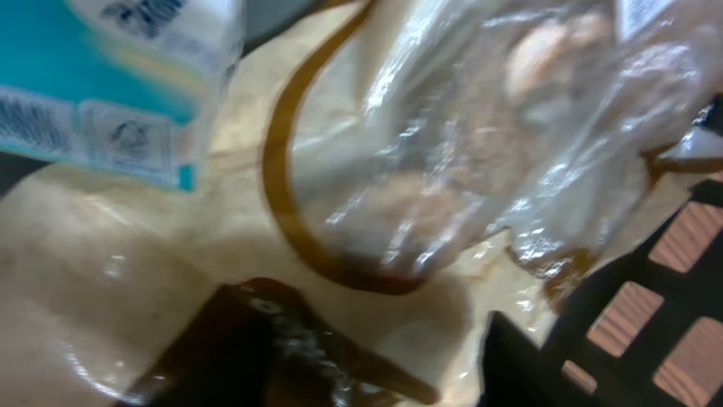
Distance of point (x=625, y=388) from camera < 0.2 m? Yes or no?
Yes.
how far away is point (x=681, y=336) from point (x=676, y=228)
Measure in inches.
Around 1.5 in.
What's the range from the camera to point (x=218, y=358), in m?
Around 0.067 m.
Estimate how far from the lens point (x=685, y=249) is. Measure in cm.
Around 12.6 cm.
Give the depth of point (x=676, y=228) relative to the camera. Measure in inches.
Around 5.2 in.
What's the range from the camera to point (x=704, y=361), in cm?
Around 10.7 cm.
